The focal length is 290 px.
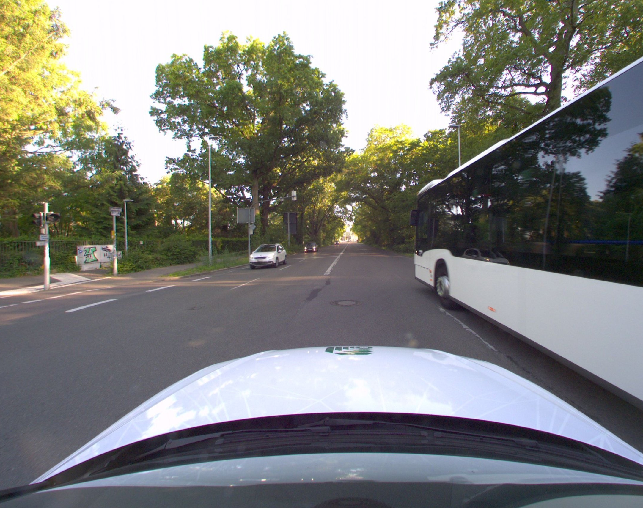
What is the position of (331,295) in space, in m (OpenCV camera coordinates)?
(0.29, 1.10, 7.88)

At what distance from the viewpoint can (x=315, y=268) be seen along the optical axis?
15972 millimetres

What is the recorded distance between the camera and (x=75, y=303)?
9.01 meters

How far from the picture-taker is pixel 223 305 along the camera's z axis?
24.4 ft

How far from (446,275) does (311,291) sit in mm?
3896

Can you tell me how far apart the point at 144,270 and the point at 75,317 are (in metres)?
11.3

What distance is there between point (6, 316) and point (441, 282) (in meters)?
10.3

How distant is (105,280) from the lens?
14.9 metres

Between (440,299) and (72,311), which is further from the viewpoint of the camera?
(72,311)

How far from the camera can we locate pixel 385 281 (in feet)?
33.1

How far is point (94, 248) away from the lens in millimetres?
18906

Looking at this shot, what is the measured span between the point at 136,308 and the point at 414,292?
23.9 ft

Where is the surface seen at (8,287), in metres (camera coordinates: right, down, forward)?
(-13.12, 1.33, 13.46)

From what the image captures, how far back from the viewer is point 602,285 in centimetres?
217

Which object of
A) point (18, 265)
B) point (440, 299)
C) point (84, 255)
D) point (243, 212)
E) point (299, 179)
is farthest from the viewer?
point (299, 179)

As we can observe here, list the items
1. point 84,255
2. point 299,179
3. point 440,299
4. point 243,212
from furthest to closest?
point 299,179 > point 243,212 > point 84,255 > point 440,299

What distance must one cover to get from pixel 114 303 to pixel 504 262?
9.70m

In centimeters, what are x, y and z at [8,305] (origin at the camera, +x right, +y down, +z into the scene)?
(-900, 143, 927)

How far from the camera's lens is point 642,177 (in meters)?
3.65

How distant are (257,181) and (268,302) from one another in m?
22.4

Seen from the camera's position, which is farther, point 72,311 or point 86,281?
point 86,281

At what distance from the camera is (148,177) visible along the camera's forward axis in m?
26.9

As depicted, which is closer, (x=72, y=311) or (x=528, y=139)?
(x=528, y=139)
